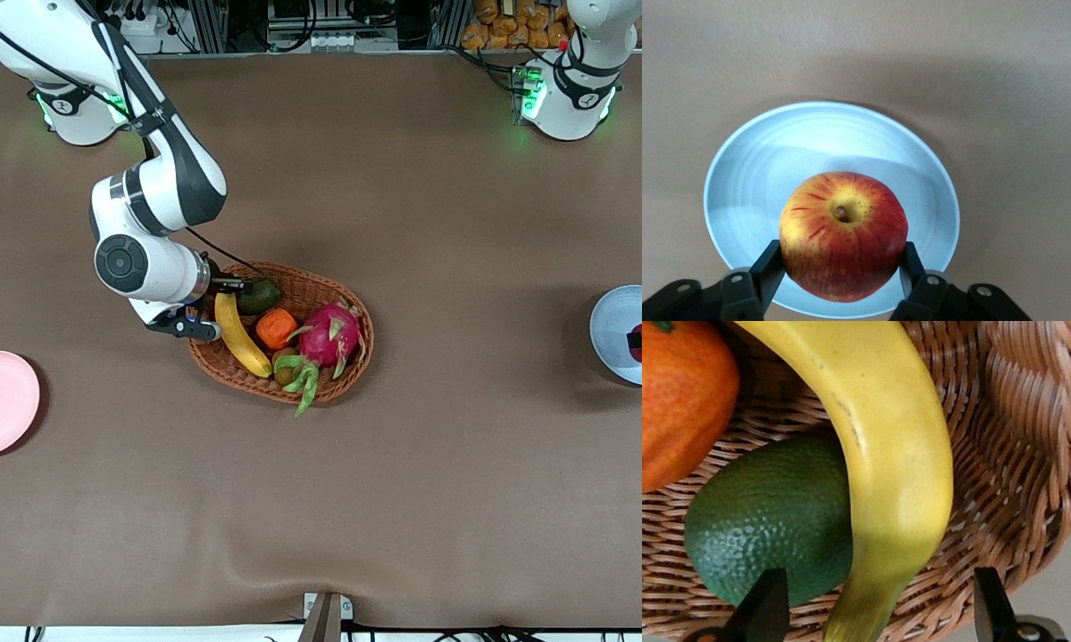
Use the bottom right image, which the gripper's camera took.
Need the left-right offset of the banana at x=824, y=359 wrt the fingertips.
left: 1.5 cm
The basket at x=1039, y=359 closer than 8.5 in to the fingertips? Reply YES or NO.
YES
